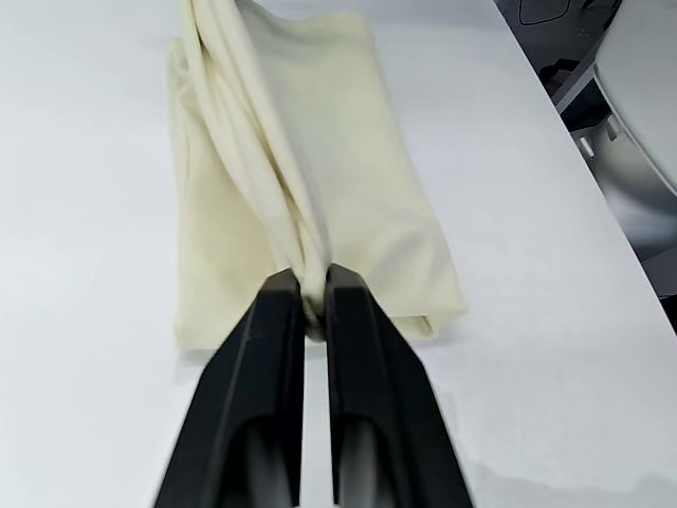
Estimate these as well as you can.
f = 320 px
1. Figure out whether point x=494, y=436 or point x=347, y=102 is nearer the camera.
point x=494, y=436
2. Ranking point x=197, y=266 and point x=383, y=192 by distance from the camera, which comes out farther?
point x=383, y=192
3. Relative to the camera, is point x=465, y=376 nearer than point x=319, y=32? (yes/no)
yes
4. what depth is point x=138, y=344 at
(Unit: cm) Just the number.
15.1
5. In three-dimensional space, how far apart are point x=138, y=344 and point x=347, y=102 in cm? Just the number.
19.2
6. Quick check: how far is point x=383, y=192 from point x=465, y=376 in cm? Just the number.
10.7
